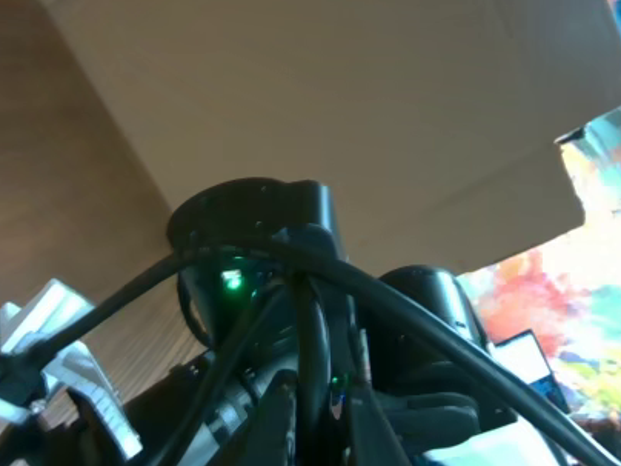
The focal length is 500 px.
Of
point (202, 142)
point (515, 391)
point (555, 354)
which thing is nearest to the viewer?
point (515, 391)

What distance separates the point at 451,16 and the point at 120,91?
57.8cm

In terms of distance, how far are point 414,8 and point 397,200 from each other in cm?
31.9

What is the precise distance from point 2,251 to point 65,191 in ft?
0.502

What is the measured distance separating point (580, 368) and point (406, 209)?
259.5cm

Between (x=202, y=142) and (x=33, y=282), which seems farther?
(x=202, y=142)

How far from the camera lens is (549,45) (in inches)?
30.28

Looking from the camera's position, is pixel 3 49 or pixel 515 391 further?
pixel 3 49

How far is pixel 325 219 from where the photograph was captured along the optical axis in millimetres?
194

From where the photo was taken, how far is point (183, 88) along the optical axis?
2.844ft

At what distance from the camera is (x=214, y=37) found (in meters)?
0.831

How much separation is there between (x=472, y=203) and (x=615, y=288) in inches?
90.89

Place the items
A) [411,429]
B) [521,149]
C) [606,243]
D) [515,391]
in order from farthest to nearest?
[606,243]
[521,149]
[411,429]
[515,391]

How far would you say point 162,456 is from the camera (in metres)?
0.201

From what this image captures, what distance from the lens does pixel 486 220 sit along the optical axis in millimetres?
881

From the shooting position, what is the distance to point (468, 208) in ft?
2.877

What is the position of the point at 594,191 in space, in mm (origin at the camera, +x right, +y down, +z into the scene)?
(1462, -214, 2514)

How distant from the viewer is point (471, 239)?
0.896 meters

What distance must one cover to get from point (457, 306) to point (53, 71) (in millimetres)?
794

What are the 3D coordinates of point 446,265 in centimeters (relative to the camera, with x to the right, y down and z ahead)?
(25.2, 5.9, 91.8)

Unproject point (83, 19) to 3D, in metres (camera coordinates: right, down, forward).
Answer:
(-0.389, -0.367, 0.849)

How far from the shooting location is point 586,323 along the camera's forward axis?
9.161ft

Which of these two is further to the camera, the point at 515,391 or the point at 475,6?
the point at 475,6
